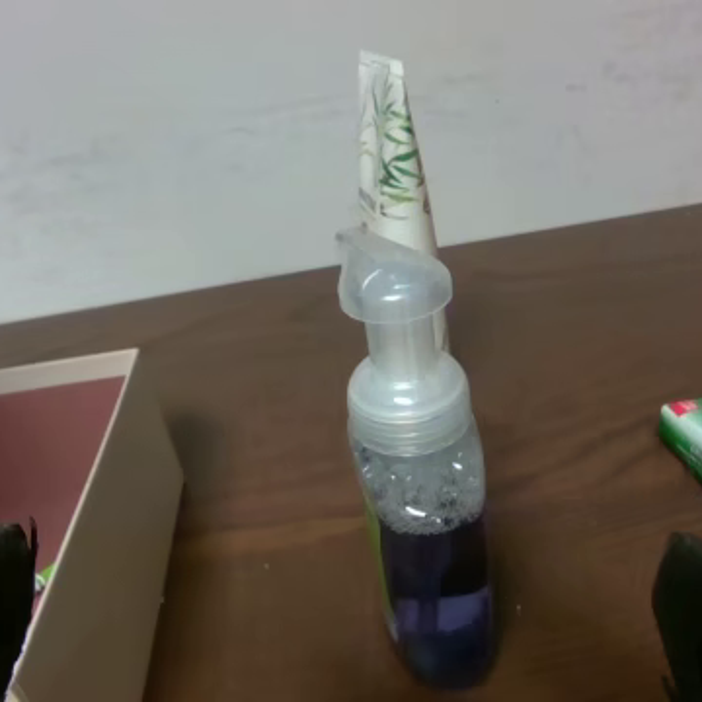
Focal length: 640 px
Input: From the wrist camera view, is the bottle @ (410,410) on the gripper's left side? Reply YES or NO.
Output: NO
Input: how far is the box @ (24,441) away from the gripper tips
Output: 12.3 inches
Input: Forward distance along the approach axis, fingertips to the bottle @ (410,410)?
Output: 3.8 inches
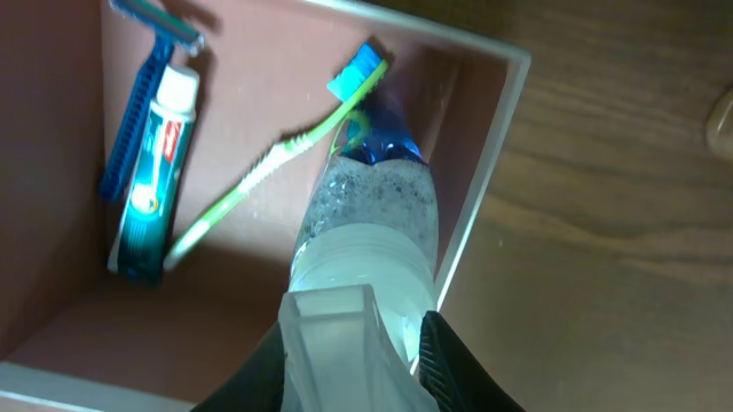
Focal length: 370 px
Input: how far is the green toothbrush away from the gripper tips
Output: 5.4 inches
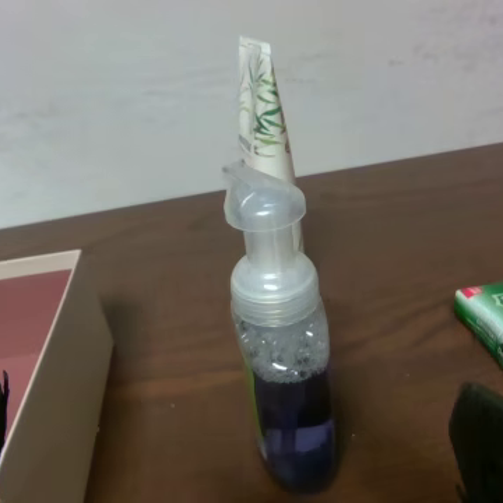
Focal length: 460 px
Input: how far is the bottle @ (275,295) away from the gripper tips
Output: 4.0 inches
